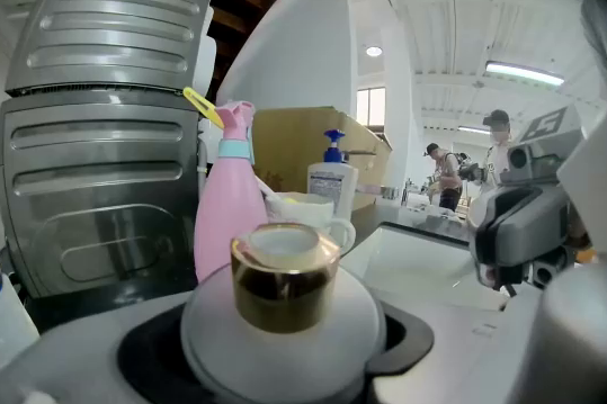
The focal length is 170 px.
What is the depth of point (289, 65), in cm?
108.1
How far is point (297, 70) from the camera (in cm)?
104.3
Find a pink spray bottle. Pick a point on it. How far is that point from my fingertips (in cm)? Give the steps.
Where the fingertips would meet: pixel (292, 285), depth ≈ 11.0 cm
Pink spray bottle: pixel (228, 202), depth ≈ 14.6 cm
Ahead = object depth - fingertip depth = 14.6 - 11.0 = 3.6 cm
Right of the fingertips ≈ -5.4 cm
Down from the fingertips ≈ -5.8 cm
Total distance = √(ahead² + right² + down²) = √(3.6² + (-5.4)² + (-5.8)²) = 8.7 cm
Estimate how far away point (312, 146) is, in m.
0.407
